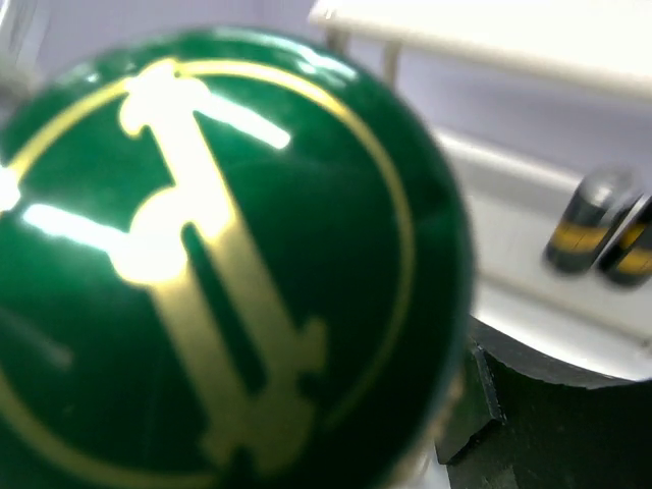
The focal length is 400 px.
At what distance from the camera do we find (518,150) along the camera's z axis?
732 millimetres

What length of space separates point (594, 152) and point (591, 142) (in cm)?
2.1

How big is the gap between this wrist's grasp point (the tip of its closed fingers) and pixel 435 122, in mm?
712

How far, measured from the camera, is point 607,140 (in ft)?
2.08

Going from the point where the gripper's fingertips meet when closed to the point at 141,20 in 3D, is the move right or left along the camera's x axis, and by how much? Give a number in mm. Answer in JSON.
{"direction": "left", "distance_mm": 292}

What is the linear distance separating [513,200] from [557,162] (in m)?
0.18

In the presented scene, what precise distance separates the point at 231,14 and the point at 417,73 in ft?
1.23

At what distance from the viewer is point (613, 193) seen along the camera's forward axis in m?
0.41

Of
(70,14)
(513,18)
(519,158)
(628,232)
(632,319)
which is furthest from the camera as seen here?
(519,158)

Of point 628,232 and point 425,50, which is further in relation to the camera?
point 628,232

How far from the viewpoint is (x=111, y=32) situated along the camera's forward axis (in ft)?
1.89

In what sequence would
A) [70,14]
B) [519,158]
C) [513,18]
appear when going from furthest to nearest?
1. [519,158]
2. [70,14]
3. [513,18]

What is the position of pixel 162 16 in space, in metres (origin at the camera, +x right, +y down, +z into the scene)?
(-0.276, -0.363, 0.637)

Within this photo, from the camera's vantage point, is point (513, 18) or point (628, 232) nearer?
point (513, 18)

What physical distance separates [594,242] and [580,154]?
295 mm

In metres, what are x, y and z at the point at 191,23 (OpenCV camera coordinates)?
(-0.250, -0.381, 0.691)

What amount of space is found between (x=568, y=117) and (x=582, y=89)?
0.39m

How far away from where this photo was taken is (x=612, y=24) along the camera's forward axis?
0.34m

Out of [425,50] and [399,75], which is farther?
[399,75]

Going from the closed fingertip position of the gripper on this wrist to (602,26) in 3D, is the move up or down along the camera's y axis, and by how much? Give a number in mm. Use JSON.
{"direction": "up", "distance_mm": 204}

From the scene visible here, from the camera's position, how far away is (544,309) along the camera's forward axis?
56.6 centimetres

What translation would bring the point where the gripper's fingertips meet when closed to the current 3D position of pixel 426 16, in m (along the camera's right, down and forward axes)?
(0.090, -0.227, 0.218)

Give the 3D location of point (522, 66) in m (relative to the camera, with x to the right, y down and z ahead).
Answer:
(0.151, -0.142, 0.320)

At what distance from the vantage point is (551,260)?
0.51 m

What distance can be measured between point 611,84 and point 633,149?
1.365ft

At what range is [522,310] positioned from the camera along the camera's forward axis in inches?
22.30

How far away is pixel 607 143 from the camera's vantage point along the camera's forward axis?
0.64m
